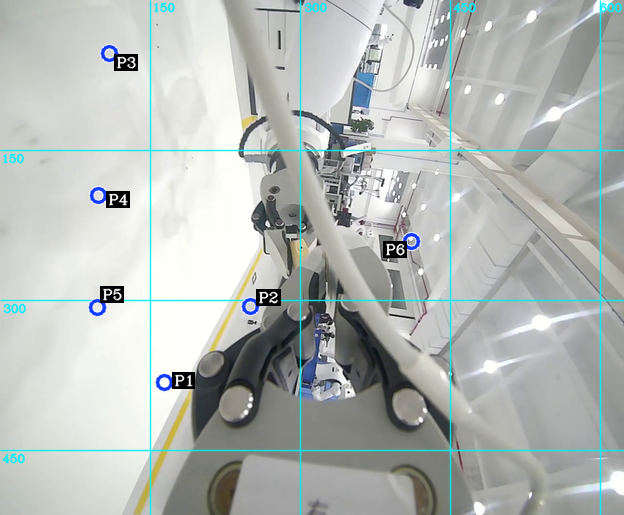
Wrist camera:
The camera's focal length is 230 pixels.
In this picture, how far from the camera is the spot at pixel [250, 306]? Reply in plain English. Depth: 280.9 cm.
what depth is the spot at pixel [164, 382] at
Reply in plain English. That's 37.7 cm.
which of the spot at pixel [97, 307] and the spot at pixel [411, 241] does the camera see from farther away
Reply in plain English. Looks like the spot at pixel [411, 241].
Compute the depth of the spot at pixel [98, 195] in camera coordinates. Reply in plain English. 23.5 cm from the camera.
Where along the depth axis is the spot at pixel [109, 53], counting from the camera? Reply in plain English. Roughly 21.8 cm from the viewpoint.
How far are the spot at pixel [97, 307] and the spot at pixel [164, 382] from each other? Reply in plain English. ~20.7 cm
